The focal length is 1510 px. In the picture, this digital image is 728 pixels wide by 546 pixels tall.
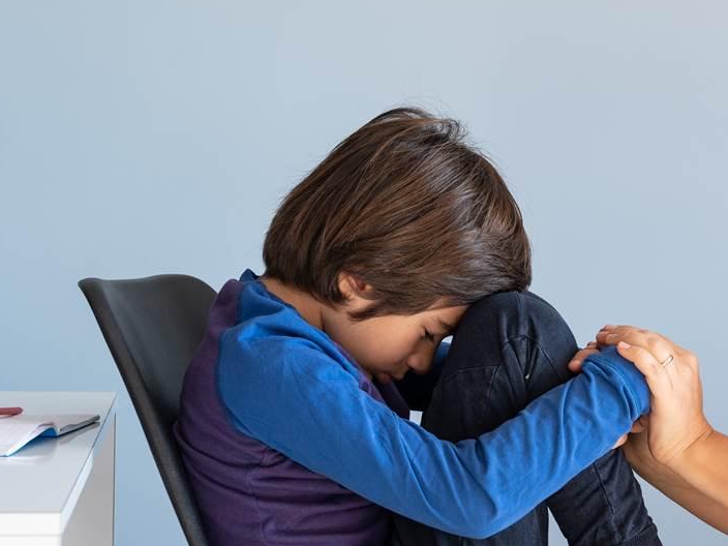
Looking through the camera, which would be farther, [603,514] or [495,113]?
[495,113]

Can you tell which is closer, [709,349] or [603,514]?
[603,514]

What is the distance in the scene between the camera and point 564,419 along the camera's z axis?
135 centimetres

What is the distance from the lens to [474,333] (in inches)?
56.2

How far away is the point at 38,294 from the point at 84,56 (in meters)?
0.39

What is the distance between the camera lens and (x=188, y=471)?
1.42m

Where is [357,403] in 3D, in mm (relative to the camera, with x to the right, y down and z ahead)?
(-5, 114, 1335)

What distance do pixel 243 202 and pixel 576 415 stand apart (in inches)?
47.9

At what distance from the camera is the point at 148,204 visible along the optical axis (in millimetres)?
2472

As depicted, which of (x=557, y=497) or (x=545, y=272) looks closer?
(x=557, y=497)

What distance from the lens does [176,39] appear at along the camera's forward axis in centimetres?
245

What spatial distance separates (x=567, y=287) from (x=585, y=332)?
0.08 meters

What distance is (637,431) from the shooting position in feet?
4.87

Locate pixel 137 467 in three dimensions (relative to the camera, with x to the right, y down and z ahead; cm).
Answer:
(-36, 31, 250)

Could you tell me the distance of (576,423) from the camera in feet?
4.43

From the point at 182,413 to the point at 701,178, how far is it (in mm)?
1321

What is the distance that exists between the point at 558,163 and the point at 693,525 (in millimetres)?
653

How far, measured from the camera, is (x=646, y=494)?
261cm

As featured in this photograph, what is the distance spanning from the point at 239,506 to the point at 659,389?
0.41 metres

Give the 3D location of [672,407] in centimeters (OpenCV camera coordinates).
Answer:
(30, 13, 143)

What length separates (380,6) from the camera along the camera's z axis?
247 centimetres
